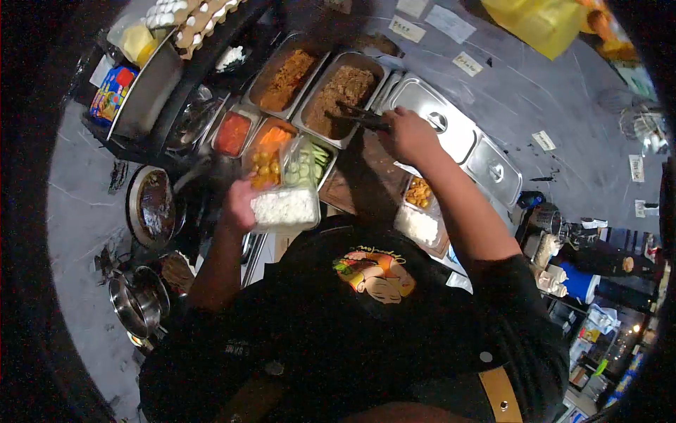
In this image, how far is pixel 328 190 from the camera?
664 millimetres

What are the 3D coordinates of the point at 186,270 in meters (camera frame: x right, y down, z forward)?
(-0.543, 0.202, 0.565)

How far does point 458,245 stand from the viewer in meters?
0.354

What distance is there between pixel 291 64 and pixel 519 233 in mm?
1168

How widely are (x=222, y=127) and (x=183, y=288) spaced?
0.571m

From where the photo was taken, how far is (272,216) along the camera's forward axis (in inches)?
19.38

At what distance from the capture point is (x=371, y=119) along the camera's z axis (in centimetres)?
57.3

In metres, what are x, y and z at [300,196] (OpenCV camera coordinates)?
(-0.107, -0.033, 0.499)

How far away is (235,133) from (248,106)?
0.387ft

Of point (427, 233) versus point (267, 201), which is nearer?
point (267, 201)

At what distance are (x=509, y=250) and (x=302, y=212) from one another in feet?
1.467

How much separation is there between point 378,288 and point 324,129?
1.703 feet

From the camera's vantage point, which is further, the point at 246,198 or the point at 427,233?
the point at 427,233

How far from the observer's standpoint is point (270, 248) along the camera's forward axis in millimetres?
1371

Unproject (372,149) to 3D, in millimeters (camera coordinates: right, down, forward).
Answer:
(85, -200, 688)

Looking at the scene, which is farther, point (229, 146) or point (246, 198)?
point (229, 146)

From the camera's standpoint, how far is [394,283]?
10.47 inches

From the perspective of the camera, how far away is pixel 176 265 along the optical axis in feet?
1.836

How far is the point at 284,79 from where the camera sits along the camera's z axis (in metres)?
0.609

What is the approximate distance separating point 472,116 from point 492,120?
0.069 m

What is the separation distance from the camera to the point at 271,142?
714mm
